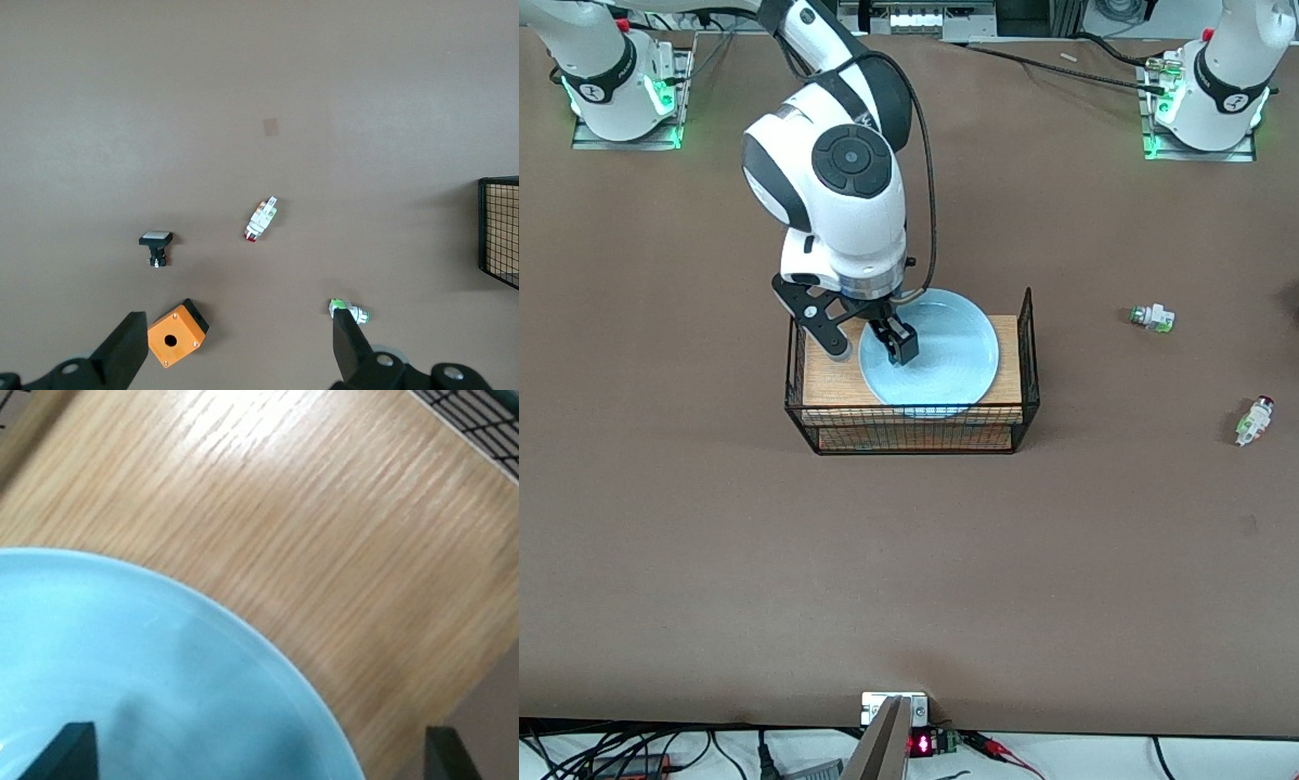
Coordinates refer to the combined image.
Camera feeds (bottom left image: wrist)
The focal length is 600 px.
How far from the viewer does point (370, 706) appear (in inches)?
7.04

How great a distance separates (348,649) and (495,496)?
0.199 ft

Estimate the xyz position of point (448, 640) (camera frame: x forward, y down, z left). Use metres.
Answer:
(0.172, 0.016, -0.055)

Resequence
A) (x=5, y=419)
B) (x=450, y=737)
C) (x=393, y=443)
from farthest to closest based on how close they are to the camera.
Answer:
1. (x=5, y=419)
2. (x=393, y=443)
3. (x=450, y=737)

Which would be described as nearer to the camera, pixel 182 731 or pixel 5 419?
pixel 182 731

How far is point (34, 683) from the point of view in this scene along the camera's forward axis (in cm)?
17.6

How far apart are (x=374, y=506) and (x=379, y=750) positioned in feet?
0.24

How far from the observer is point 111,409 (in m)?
0.17

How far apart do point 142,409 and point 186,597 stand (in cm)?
5.5

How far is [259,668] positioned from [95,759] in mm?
48

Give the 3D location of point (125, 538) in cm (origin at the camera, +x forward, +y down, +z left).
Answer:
(17.6, -1.4, 3.9)

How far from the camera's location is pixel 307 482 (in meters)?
0.17

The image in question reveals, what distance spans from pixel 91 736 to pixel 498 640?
11.4cm

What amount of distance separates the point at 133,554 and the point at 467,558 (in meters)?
0.10

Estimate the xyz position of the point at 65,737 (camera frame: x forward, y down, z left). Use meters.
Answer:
(0.148, 0.036, 0.045)

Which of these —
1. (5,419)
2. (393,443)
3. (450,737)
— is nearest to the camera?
(450,737)

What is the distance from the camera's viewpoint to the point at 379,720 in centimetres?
17.9

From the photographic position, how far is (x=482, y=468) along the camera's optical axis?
6.34 inches

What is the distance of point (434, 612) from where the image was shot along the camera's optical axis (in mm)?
171

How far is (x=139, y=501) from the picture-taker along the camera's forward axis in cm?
17.4

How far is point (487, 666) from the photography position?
0.567 ft

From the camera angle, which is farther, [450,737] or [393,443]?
[393,443]
